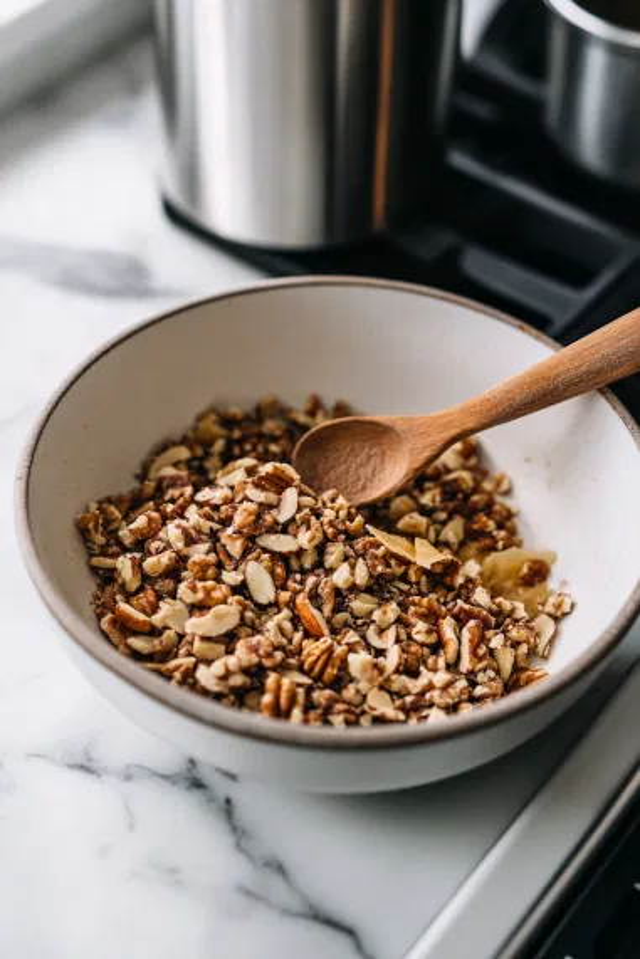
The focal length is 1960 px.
1. 0.027 meters wide hole, the spoon bowl at (353, 457) pass or not
(1) Yes (2) No
(2)
2. How far does the spoon bowl at (353, 457) lie from the point of view of this shot?
(1) 0.689 meters (2) 0.421 meters
(1)
